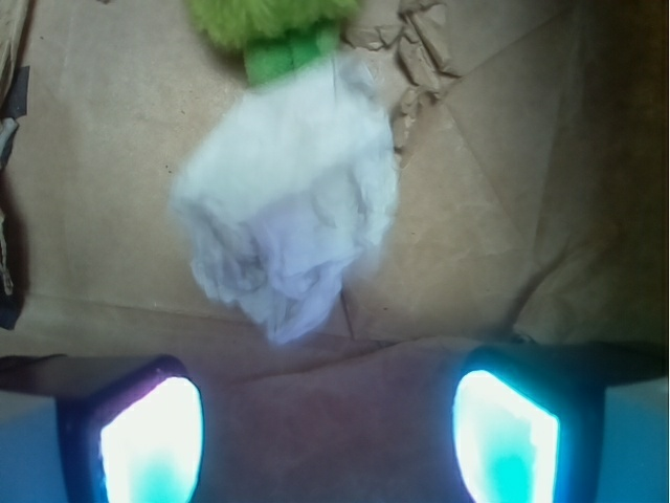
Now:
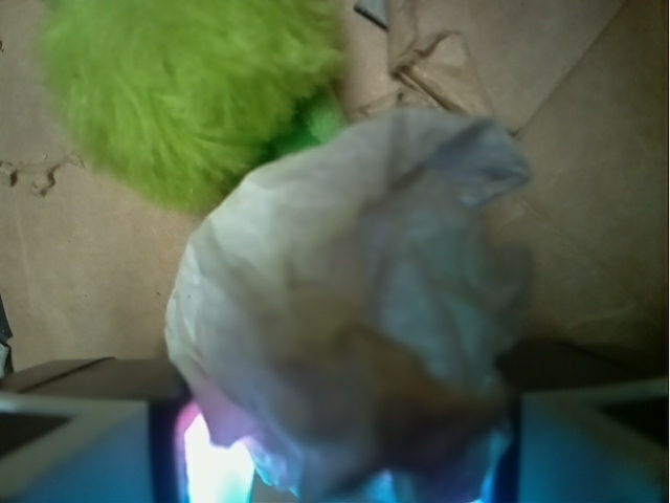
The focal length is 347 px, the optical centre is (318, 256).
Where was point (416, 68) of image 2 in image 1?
[415, 15]
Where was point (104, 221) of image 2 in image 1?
[153, 39]
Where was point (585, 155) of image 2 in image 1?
[493, 104]
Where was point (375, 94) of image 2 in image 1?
[386, 22]
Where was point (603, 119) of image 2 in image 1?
[508, 87]
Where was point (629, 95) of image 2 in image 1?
[526, 79]
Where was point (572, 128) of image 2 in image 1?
[490, 86]
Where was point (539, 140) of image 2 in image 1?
[471, 86]
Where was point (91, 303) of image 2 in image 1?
[117, 102]
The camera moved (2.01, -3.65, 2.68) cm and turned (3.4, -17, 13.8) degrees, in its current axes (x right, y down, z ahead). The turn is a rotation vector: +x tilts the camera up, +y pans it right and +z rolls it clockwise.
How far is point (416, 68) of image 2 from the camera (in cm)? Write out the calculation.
In image 1: (415, 15)
Lens distortion: too large to triangulate
Depth ≈ 6.0 cm
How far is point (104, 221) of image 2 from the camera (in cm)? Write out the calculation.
In image 1: (153, 39)
Lens distortion: too large to triangulate
Depth ≈ 7.7 cm
